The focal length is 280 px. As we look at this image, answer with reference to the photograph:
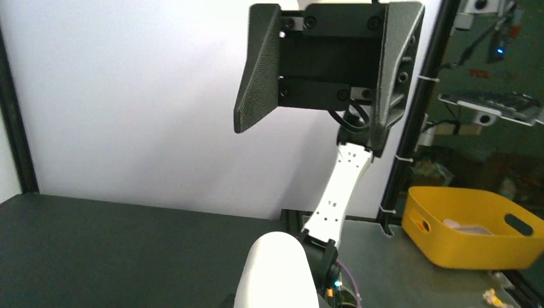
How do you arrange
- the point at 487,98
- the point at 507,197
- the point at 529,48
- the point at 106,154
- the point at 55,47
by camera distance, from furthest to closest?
the point at 507,197, the point at 529,48, the point at 106,154, the point at 55,47, the point at 487,98

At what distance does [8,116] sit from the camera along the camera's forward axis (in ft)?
2.33

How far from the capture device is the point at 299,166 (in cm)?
78.4

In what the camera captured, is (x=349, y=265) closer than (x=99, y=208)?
Yes

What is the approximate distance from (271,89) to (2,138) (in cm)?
88.7

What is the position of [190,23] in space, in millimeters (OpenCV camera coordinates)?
(-194, -309, 646)

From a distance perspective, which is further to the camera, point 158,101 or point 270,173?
point 270,173

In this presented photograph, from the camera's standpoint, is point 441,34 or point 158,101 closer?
point 441,34

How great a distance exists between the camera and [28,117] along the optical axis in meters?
0.73

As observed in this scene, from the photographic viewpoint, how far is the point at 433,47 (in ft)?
2.06

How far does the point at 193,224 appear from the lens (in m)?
0.71

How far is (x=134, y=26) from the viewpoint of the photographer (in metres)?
0.65

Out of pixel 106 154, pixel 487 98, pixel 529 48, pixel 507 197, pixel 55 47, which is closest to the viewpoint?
pixel 487 98

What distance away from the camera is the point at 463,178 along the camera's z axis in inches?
110.30

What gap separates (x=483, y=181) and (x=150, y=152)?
3214mm

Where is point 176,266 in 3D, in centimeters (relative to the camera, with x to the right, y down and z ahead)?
(-20.4, 22.8, 57.6)

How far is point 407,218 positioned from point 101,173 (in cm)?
86.8

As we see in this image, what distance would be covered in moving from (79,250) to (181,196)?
0.28m

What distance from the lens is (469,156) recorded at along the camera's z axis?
2709 mm

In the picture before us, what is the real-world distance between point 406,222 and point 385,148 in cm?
21.5

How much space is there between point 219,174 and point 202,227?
0.514ft

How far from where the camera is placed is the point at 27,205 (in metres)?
0.70

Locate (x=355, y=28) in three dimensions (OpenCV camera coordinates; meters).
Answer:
(0.052, -0.082, 0.178)
